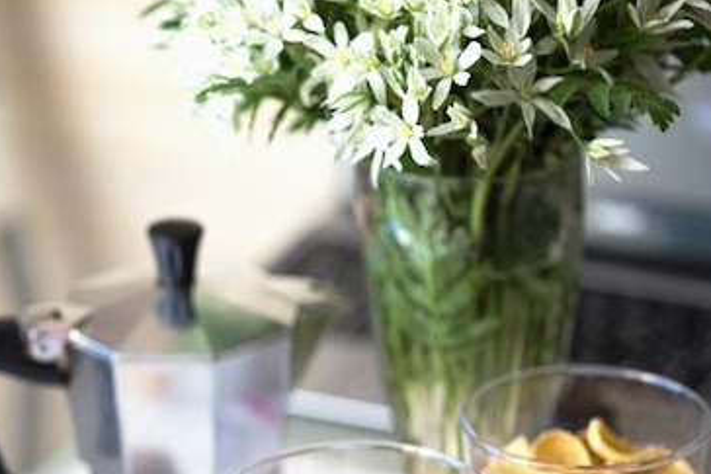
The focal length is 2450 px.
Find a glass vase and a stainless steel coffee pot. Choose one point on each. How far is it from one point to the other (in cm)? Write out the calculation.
Glass vase: at (467, 283), depth ~ 92.6 cm
Stainless steel coffee pot: at (145, 383), depth ~ 93.6 cm
Offset in the image plane ~ 12.8 cm
Depth offset = 93.6 - 92.6 = 1.0 cm
Straight-line distance = sqrt(offset in the image plane**2 + depth offset**2) = sqrt(12.8**2 + 1.0**2) = 12.8 cm
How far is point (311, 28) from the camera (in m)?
0.825
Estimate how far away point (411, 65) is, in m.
0.822
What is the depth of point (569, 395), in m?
0.959
